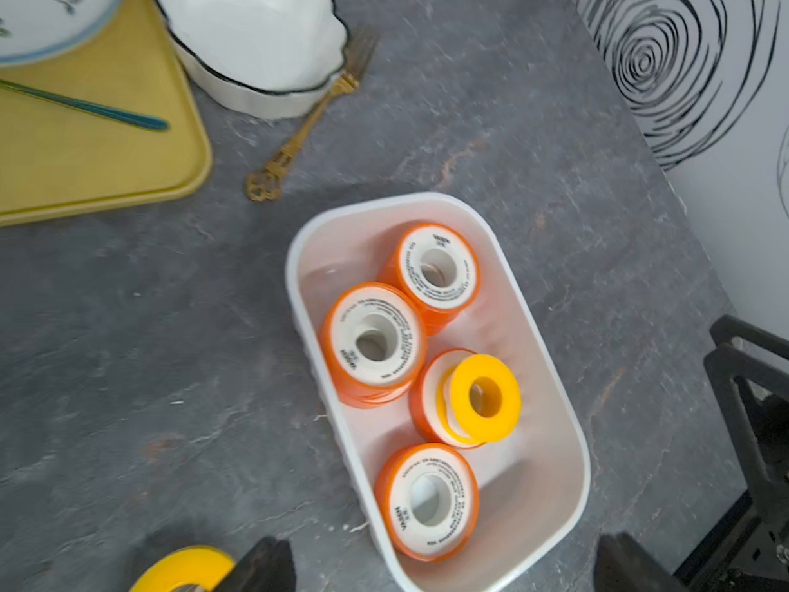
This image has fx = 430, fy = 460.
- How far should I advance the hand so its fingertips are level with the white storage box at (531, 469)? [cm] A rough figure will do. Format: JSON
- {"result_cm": 19}
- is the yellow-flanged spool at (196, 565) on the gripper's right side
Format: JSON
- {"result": false}
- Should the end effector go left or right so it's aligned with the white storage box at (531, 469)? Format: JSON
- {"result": "right"}
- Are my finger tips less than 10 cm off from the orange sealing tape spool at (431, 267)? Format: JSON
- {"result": false}
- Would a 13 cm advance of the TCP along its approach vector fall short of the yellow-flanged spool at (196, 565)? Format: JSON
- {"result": false}
